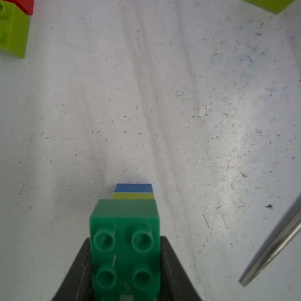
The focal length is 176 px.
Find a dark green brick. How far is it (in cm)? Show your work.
Location: (125, 243)
Edges: (90, 246), (160, 246)
Size in pixels = 160 - 90 = 70 px
Actual size ≈ 2.9 cm
Depth = focal length · actual size / size in pixels = 176 · 2.9 / 70 = 7.3 cm
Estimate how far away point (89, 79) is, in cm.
14.1
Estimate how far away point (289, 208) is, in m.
0.146
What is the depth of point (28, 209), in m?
0.157
